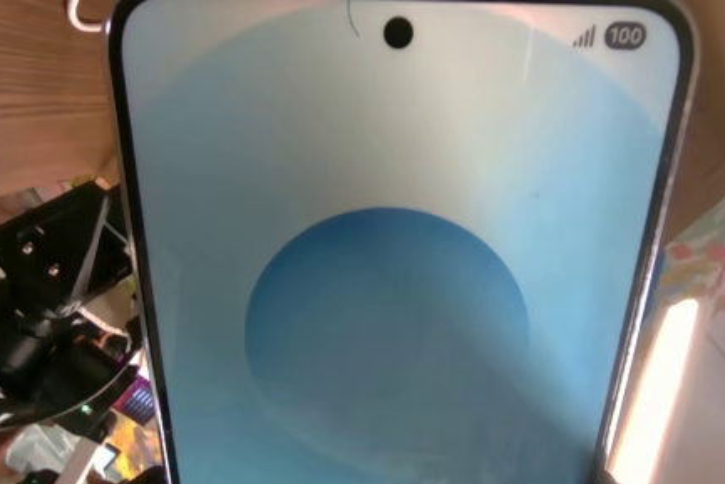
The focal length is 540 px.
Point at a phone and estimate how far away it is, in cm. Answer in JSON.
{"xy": [399, 156], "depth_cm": 6.9}
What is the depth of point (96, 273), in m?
0.381
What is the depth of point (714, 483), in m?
2.283
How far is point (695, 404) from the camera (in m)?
2.400
